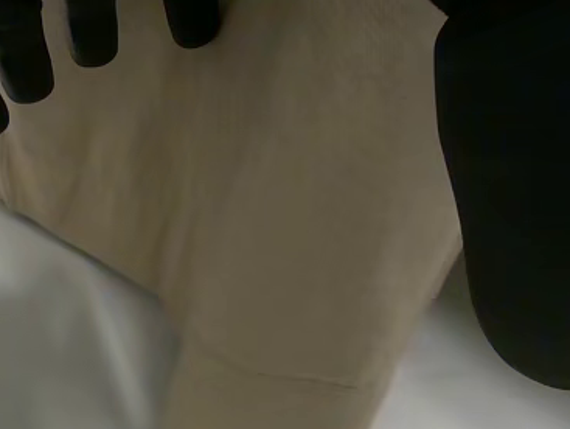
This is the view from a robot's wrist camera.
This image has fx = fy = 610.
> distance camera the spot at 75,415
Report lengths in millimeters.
222 millimeters
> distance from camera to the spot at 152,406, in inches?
9.2 inches
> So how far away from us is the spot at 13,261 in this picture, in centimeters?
29.5 centimeters
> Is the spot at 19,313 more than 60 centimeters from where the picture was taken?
nope
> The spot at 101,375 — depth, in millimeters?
243 millimeters
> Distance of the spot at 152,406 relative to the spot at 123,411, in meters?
0.012 meters
